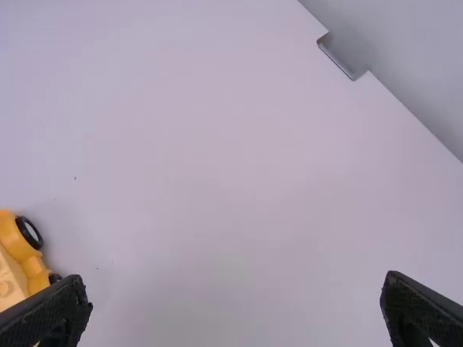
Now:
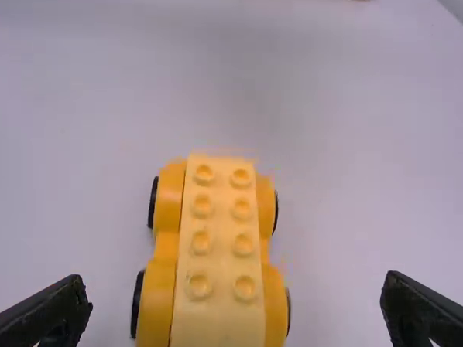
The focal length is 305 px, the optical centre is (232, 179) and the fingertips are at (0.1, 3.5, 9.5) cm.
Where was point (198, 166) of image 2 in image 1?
out of view
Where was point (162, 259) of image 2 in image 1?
out of view
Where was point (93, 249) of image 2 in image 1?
out of view
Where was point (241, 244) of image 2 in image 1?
[1, 287]
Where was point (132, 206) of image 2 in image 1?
out of view
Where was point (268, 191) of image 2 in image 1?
[7, 224]
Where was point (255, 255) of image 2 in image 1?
[14, 287]
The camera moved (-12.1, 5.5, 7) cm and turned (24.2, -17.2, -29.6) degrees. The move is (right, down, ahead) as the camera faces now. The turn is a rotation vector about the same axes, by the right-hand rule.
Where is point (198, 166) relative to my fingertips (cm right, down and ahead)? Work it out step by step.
Match in image 1: out of view, so can't triangulate
Depth ≈ 13.5 cm
Right of the camera = (x - centre x) × depth / focal length = (198 - 232) × 13.5 / 305 = -1.5 cm
Down from the camera = (y - centre y) × depth / focal length = (166 - 179) × 13.5 / 305 = -0.6 cm
From the fingertips = (right, down, depth) - fingertips = (-1.5, -0.6, 13.5) - (0.1, 3.5, 9.5) = (-1.6, -4.1, 4.0) cm
Between the fingers? no
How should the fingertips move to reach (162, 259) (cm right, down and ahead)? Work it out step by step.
Match in image 1: out of view, so can't triangulate
Depth ≈ 11.7 cm
Right of the camera = (x - centre x) × depth / focal length = (162 - 232) × 11.7 / 305 = -2.7 cm
Down from the camera = (y - centre y) × depth / focal length = (259 - 179) × 11.7 / 305 = 3.1 cm
From the fingertips = (right, down, depth) - fingertips = (-2.7, 3.1, 11.7) - (0.1, 3.5, 9.5) = (-2.8, -0.4, 2.2) cm
Between the fingers? no
